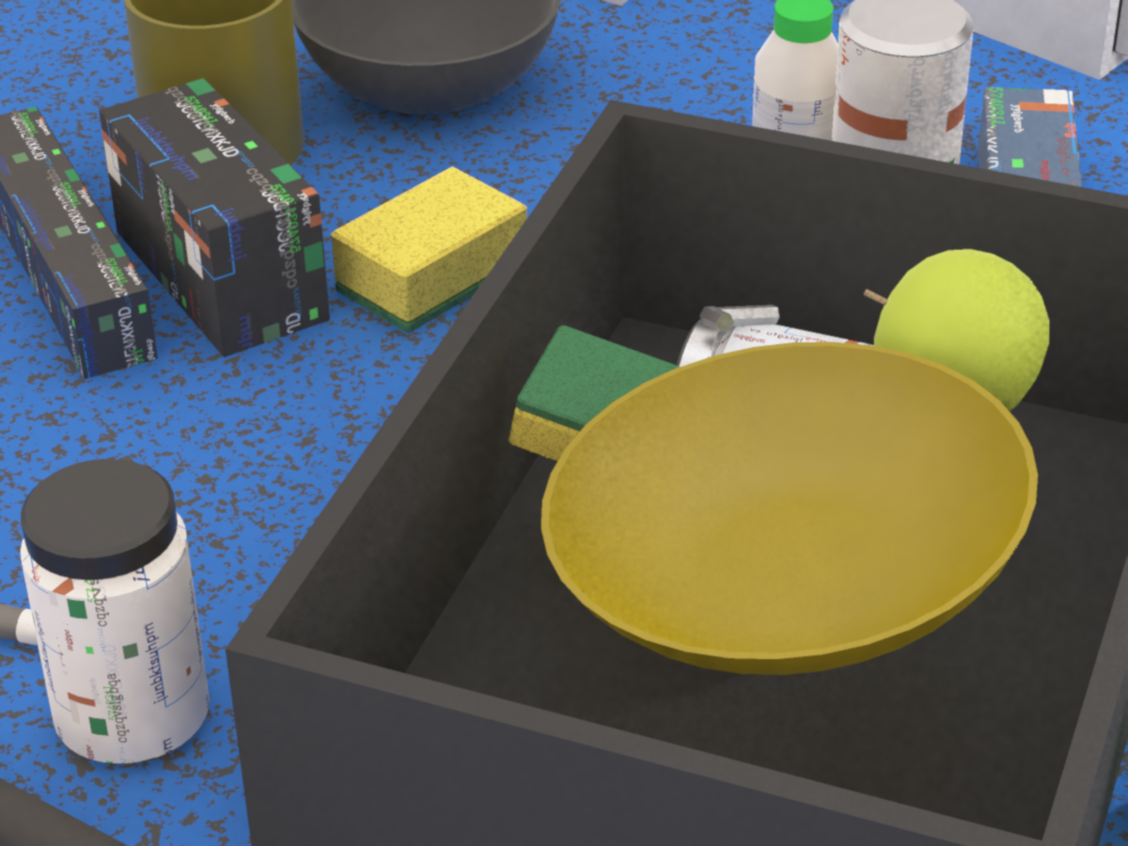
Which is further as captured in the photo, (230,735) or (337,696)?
(230,735)

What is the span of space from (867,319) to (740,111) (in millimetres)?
251

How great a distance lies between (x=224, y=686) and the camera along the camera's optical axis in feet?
3.349

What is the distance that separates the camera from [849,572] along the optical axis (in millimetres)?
942

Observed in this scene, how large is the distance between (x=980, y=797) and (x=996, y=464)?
133 millimetres

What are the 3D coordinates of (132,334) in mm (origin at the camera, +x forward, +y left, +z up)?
(1185, 209, 43)

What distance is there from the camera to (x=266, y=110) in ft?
4.278

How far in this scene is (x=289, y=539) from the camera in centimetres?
109.4

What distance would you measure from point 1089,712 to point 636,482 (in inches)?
8.81

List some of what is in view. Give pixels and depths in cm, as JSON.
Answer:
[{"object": "hex key", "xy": [739, 316], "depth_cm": 108.4}, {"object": "jar", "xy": [114, 610], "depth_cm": 92.8}]

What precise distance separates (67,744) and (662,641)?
267mm

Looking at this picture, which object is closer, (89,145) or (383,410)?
(383,410)

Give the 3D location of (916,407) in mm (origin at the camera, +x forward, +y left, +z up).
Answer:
(980, -141, 6)

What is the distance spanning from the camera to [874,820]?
798 mm

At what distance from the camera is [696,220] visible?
1168mm

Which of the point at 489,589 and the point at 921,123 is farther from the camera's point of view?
the point at 921,123

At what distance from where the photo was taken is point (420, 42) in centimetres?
143.3

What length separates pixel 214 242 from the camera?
3.805 ft
